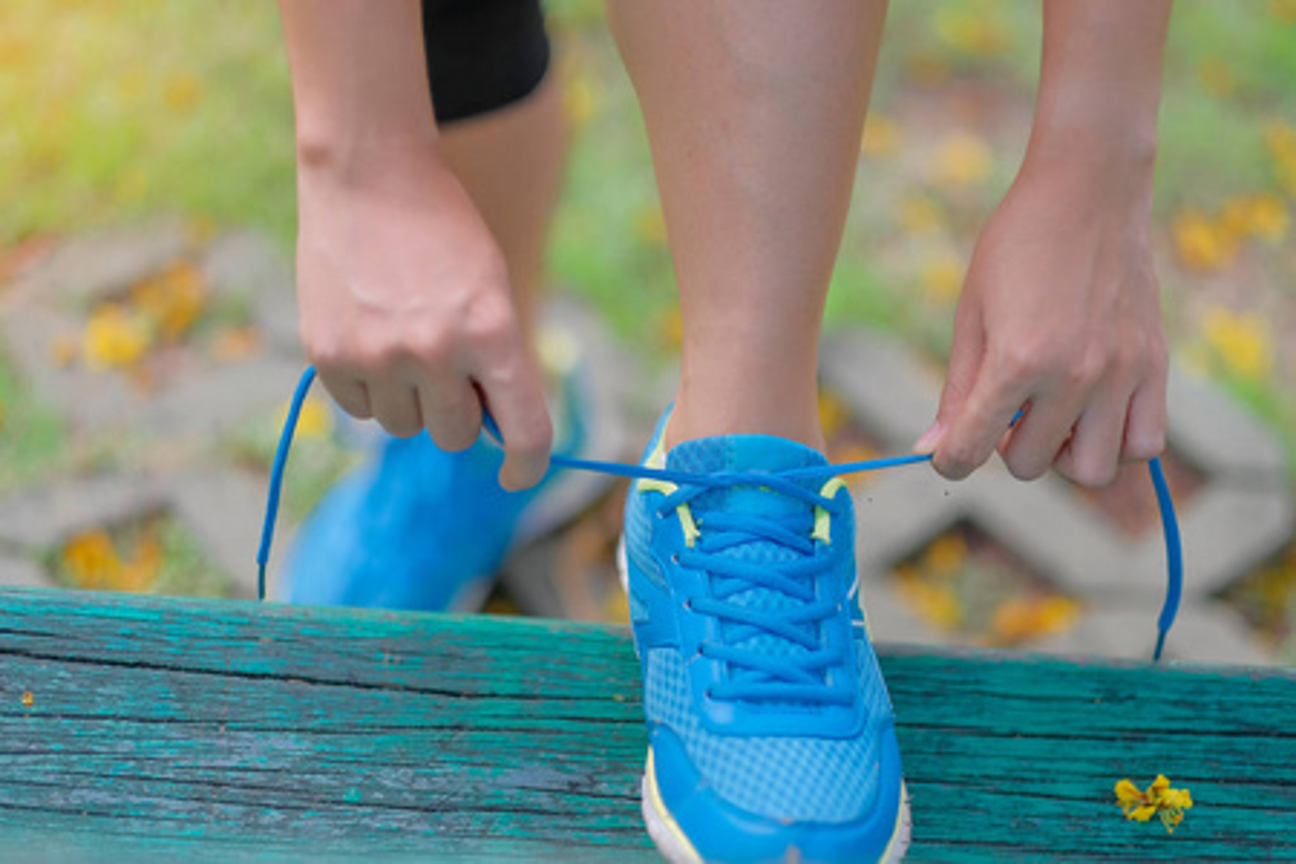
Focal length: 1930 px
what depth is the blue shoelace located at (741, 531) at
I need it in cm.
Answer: 72.1 cm
